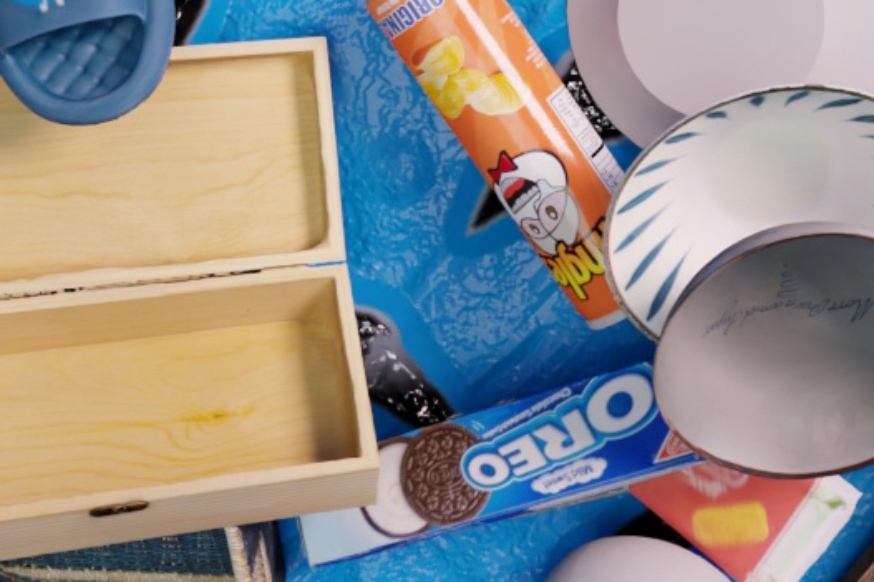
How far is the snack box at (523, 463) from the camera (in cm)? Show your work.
Edges: (299, 528), (663, 419)
True span ≈ 20.3 cm
Span in pixels = √((663 - 299)² + (528 - 419)²) = 380 px
Focal length ≈ 1520 px
Depth = focal length × true span / span in pixels = 1520 × 20.3 / 380 = 81.2 cm
